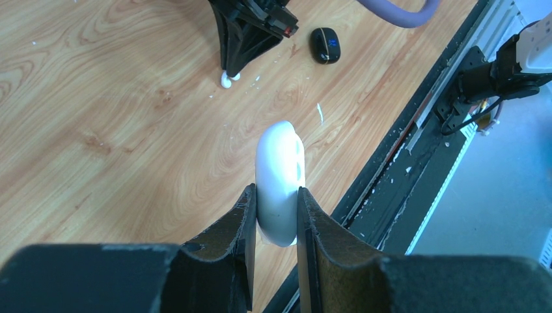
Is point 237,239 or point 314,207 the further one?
point 314,207

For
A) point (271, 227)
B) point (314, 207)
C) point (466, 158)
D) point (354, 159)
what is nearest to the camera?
point (314, 207)

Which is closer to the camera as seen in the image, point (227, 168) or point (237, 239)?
point (237, 239)

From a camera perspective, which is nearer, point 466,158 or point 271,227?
point 271,227

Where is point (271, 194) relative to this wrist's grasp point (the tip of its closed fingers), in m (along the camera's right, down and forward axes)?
(-0.003, 0.000, -0.013)

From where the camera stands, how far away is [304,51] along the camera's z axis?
419 millimetres

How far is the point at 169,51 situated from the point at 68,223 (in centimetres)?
22.3

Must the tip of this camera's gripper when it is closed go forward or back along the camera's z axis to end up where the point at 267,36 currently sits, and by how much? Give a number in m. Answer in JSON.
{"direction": "forward", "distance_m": 0.162}

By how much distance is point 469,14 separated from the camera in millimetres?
594

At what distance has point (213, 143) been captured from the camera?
0.36 m

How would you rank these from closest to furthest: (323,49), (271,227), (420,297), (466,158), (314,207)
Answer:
1. (420,297)
2. (314,207)
3. (271,227)
4. (323,49)
5. (466,158)

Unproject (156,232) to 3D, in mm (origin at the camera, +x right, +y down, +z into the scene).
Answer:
(-143, 84, 323)

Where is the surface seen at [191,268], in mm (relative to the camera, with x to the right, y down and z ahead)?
(-13, 16, 42)

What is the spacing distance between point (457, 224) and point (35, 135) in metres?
0.65

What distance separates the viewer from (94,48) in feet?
1.02

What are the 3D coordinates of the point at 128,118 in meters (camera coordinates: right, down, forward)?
(-0.174, -0.046, 0.319)

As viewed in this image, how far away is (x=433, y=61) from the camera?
53.4 centimetres

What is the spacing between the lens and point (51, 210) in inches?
11.20

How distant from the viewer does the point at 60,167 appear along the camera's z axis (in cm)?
29.0

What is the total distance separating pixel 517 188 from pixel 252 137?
61.4cm

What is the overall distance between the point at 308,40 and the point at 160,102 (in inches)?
9.20

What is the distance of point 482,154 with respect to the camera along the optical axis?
57.2 cm

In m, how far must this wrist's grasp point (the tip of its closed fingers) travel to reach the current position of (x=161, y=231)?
0.23

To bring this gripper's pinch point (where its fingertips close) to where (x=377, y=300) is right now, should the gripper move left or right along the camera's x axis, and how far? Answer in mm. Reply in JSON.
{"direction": "right", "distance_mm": 16}

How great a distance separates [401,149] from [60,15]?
1.648 ft

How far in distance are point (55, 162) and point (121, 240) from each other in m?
0.11

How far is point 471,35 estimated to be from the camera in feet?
1.94
